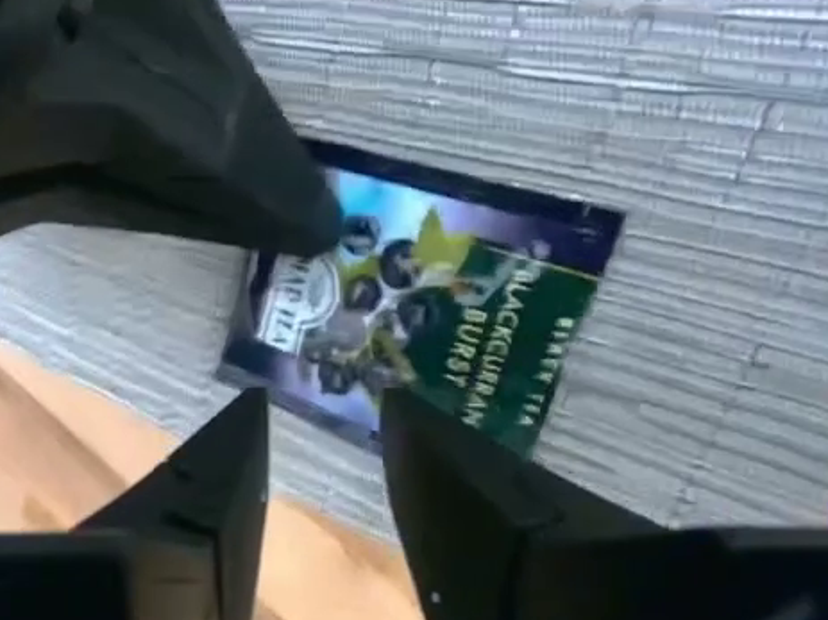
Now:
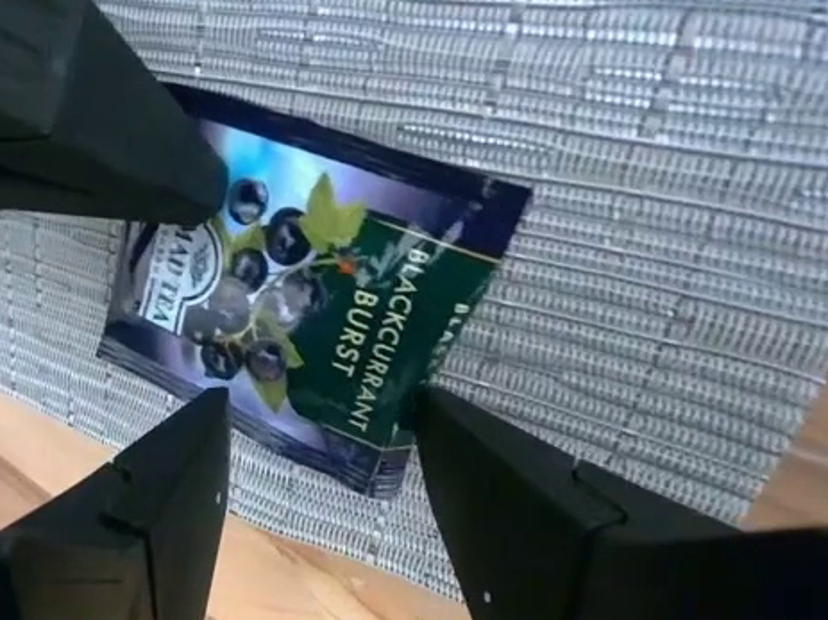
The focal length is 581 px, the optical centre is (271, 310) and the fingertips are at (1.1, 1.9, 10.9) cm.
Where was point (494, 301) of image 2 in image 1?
[582, 337]
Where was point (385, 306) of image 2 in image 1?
[493, 321]
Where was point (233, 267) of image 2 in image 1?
[349, 292]
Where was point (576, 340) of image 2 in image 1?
[656, 377]
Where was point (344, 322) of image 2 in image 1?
[455, 337]
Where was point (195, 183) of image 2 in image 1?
[317, 219]
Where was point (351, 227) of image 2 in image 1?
[459, 253]
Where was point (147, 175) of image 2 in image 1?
[285, 212]
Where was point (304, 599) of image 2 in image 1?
[364, 599]
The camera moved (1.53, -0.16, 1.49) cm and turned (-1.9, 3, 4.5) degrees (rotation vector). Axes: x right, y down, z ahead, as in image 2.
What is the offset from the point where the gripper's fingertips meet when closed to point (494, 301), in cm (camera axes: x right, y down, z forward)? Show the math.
Match in image 1: (582, 337)
Lens distortion: small
Without the rotation = (582, 337) rotated by (1.9, -3, -4.5) degrees = (544, 295)
Parallax in x = 544 − 494 = 50 px
Pixels from centre = 544 − 271 = 273 px
Depth = (focal length × move right − pixels from centre × move ahead) / parallax = (581 × 1.53 − 273 × 1.49) / 50 = (888.93 − 406.77) / 50 = 482.16 / 50 = 9.6 cm
Right of the camera = (x − centre x) × depth / focal length = (494 − 271) × 9.6 / 581 = 3.7 cm
Down from the camera = (y − centre y) × depth / focal length = (301 − 310) × 9.6 / 581 = -0.1 cm
Offset = (right, down, depth) − fingertips = (3.7, -0.1, 9.6) − (1.1, 1.9, 10.9) = (2.6, -2.0, -1.3) cm
Between the fingers? no
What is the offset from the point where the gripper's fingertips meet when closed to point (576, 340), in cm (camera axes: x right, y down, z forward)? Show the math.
Match in image 1: (656, 377)
Lens distortion: small
Without the rotation = (656, 377) rotated by (1.9, -3, -4.5) degrees = (616, 328)
Parallax in x = 616 − 576 = 40 px
Pixels from centre = 616 − 271 = 345 px
Depth = (focal length × move right − pixels from centre × move ahead) / parallax = (581 × 1.53 − 345 × 1.49) / 40 = (888.93 − 514.05) / 40 = 374.88 / 40 = 9.4 cm
Right of the camera = (x − centre x) × depth / focal length = (576 − 271) × 9.4 / 581 = 4.9 cm
Down from the camera = (y − centre y) × depth / focal length = (340 − 310) × 9.4 / 581 = 0.5 cm
Offset = (right, down, depth) − fingertips = (4.9, 0.5, 9.4) − (1.1, 1.9, 10.9) = (3.8, -1.4, -1.5) cm
Between the fingers? no
